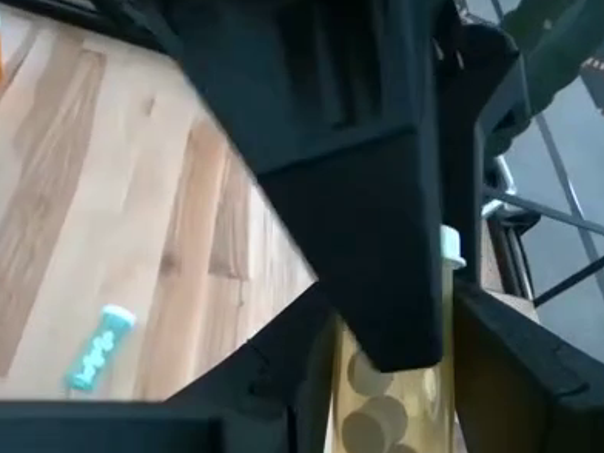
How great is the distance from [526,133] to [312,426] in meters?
2.78

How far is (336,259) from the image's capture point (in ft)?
0.26

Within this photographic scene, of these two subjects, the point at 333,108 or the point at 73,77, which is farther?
the point at 73,77

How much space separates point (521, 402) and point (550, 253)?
7.340ft

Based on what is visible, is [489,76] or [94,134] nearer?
[489,76]

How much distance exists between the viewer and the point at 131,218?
1.590 ft

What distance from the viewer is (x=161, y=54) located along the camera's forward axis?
62.1 centimetres

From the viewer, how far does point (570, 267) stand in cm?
205.4

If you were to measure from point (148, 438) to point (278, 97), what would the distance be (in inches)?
2.25

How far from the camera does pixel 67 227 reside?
457 mm

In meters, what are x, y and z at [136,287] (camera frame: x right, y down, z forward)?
(-0.144, 0.053, 0.449)

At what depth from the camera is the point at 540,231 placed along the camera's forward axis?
2113 millimetres

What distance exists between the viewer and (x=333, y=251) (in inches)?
3.17

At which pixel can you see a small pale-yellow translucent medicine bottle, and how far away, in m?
(369, 433), 0.087 m

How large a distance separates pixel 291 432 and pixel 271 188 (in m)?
0.04

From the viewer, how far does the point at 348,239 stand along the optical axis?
0.08 meters

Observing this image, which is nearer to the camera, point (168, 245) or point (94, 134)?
point (168, 245)

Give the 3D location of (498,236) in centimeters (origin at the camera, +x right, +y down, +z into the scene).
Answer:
(25.8, 1.3, 63.9)
